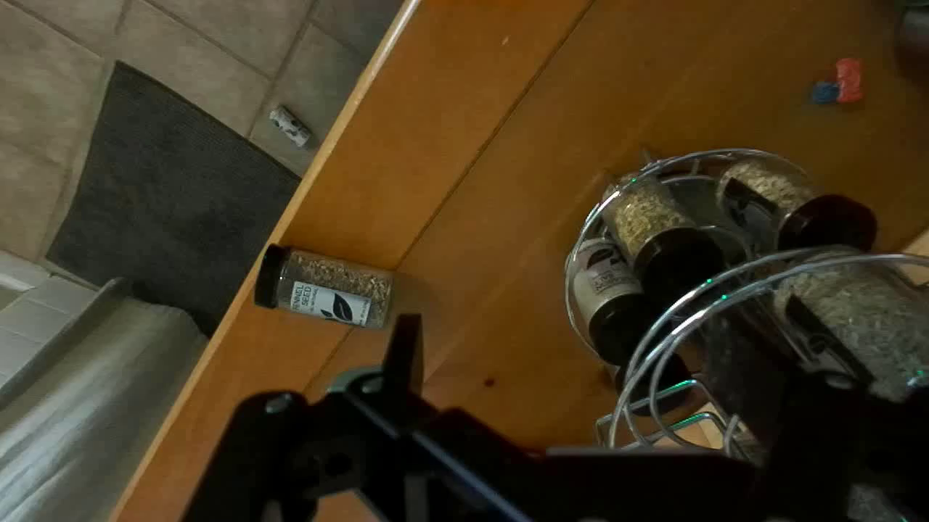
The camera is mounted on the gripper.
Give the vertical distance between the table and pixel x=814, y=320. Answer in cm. 15.5
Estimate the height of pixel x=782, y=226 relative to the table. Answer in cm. 9.9
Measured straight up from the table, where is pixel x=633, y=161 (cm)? 0.0
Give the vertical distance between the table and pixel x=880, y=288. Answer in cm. 15.6
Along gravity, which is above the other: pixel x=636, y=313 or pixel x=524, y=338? pixel x=636, y=313
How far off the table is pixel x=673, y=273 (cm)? 10.6
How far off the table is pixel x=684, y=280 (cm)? 11.0
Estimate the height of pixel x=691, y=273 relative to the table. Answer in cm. 10.8
